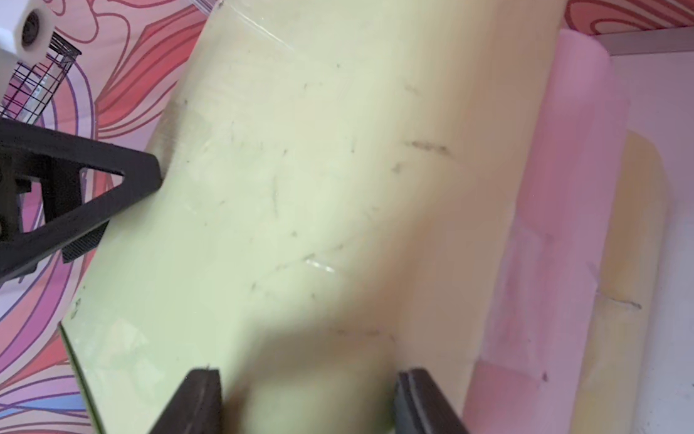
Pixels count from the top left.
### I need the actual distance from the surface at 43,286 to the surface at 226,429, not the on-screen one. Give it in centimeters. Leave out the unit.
58.6

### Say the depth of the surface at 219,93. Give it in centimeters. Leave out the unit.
20.5

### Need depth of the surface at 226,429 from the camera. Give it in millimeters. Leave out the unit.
112

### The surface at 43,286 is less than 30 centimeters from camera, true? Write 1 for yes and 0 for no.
0

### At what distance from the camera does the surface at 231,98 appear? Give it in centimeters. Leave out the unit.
19.0

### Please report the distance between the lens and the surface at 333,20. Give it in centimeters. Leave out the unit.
14.9

